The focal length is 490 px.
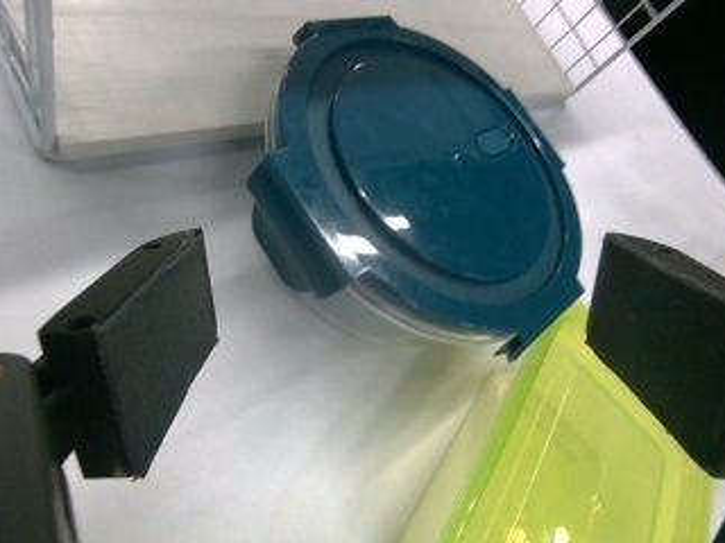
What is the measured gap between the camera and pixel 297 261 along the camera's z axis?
16.3cm

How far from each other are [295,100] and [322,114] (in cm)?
1.1

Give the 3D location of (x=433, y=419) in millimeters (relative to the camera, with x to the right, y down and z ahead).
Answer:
(33, 68, 226)

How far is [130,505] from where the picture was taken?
0.513 feet

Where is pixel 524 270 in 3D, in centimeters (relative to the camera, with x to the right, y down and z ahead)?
(6.4, 0.0, 19.4)

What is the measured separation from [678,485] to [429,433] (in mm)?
117

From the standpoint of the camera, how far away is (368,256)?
160mm

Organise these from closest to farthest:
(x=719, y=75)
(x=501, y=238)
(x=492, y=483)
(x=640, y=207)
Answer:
1. (x=492, y=483)
2. (x=501, y=238)
3. (x=640, y=207)
4. (x=719, y=75)

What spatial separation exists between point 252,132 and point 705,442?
0.701 feet

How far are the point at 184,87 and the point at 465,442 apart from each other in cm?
20.4

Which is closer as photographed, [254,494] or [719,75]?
[254,494]

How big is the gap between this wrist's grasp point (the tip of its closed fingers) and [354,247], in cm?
5.2

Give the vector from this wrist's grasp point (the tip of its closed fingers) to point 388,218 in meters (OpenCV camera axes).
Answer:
(0.003, -0.014, 0.061)

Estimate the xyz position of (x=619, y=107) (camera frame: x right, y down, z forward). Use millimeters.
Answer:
(257, -164, 484)

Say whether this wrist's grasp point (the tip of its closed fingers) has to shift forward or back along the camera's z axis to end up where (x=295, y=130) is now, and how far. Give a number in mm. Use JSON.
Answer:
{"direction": "forward", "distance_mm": 59}

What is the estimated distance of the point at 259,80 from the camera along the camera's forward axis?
0.799 feet

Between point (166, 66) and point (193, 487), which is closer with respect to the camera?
point (193, 487)

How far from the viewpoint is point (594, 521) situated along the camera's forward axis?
0.233m

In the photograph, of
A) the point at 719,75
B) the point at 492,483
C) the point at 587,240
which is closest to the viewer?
the point at 492,483

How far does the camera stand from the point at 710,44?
670 mm

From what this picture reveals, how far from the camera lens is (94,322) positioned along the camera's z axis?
0.231 feet

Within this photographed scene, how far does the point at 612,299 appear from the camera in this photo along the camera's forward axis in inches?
3.88

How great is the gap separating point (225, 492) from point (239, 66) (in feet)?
0.626

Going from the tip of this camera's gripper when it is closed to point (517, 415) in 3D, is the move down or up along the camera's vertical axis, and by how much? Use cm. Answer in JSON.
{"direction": "down", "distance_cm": 5.9}

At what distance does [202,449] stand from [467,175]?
0.145m

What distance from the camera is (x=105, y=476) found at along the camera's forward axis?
74 mm

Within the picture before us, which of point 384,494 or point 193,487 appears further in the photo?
point 384,494
